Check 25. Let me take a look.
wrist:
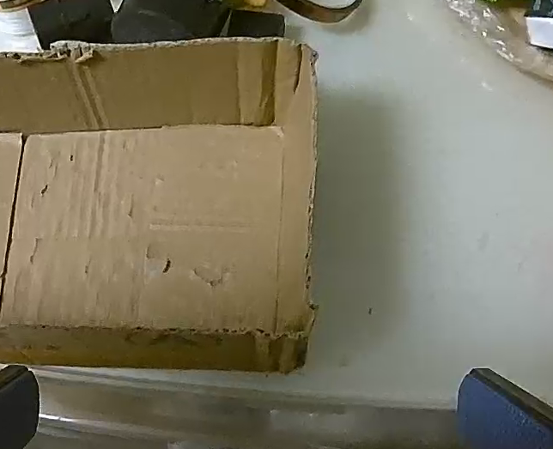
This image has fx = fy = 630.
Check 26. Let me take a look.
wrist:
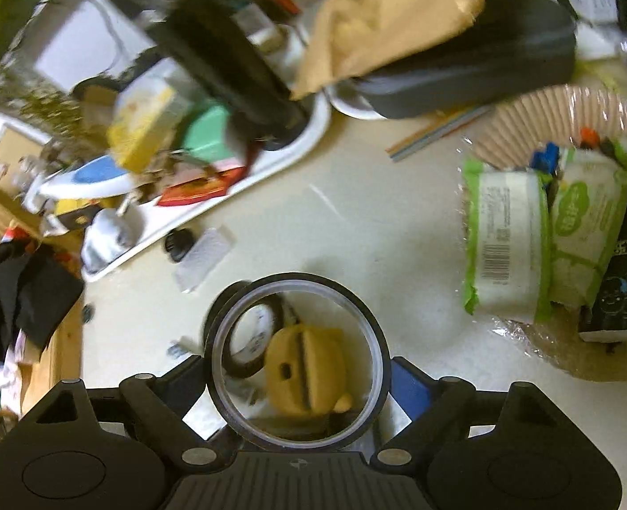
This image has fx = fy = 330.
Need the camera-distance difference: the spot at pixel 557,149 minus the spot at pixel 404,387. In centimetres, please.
by 8.5 cm
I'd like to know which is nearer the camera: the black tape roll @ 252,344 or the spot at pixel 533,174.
The spot at pixel 533,174 is nearer the lens.
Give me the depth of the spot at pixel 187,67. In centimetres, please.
I'd say 24.2 cm.
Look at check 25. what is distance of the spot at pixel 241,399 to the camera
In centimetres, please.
Estimated at 30.1 cm.
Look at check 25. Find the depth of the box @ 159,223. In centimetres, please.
Looks like 32.5 cm.
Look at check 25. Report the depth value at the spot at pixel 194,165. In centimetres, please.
Roughly 33.6 cm from the viewpoint.
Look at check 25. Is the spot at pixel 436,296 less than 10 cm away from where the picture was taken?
No
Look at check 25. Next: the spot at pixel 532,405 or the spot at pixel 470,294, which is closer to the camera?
I'd say the spot at pixel 532,405.
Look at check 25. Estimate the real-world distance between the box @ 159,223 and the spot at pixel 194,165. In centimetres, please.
About 3.7 cm.
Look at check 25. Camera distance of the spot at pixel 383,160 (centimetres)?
Roughly 34.8 cm.
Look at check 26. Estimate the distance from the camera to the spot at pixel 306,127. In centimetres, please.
I'd say 32.6 cm.
